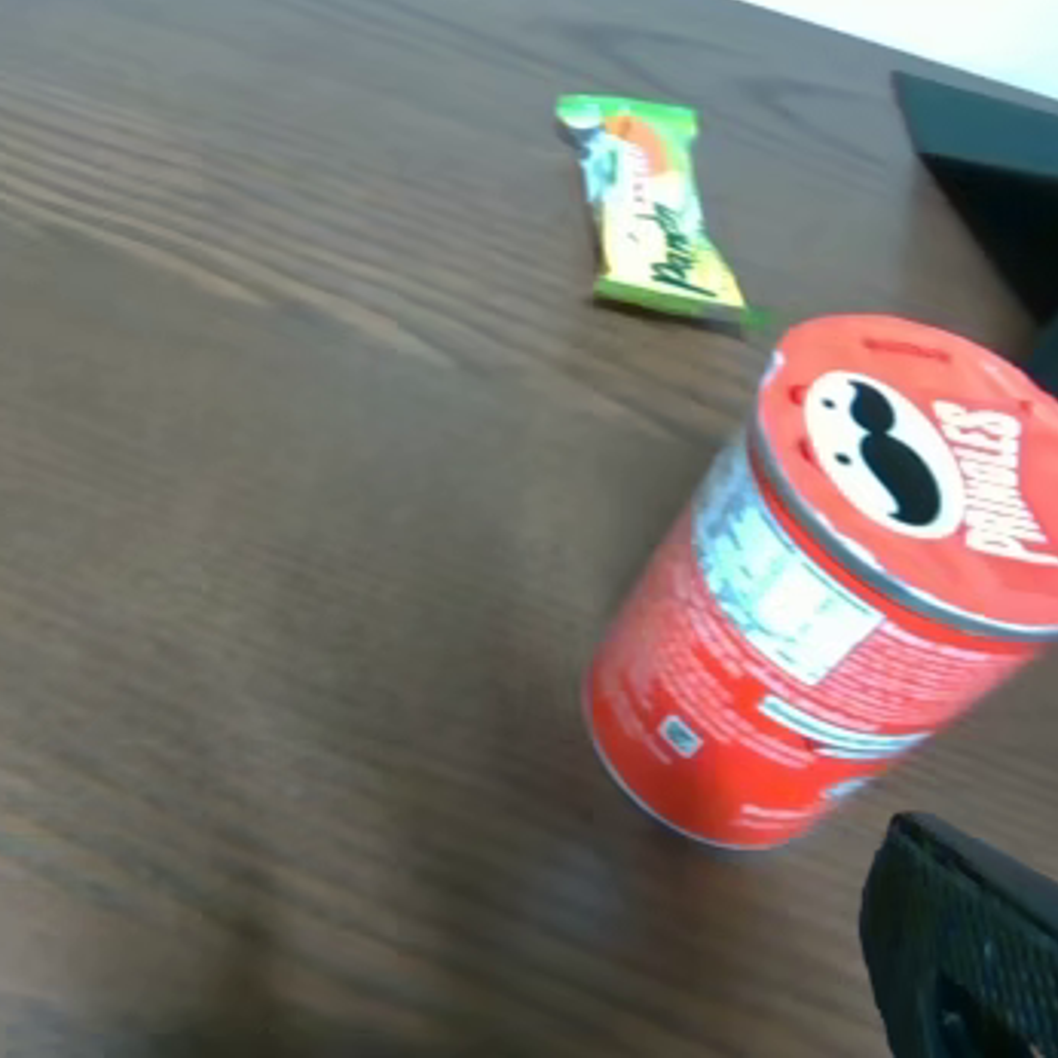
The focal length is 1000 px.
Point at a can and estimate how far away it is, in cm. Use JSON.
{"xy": [909, 536], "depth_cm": 16.1}
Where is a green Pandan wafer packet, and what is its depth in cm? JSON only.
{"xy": [665, 273], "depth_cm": 32.8}
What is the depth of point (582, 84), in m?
0.439
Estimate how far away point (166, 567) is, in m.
0.247
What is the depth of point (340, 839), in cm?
21.3
